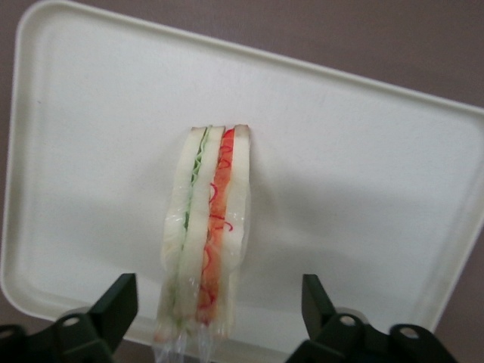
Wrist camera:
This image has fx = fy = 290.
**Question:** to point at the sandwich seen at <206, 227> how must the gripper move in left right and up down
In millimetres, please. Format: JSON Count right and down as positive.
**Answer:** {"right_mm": -10, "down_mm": -27}

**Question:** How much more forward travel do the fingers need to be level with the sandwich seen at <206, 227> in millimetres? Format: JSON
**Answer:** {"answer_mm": 10}

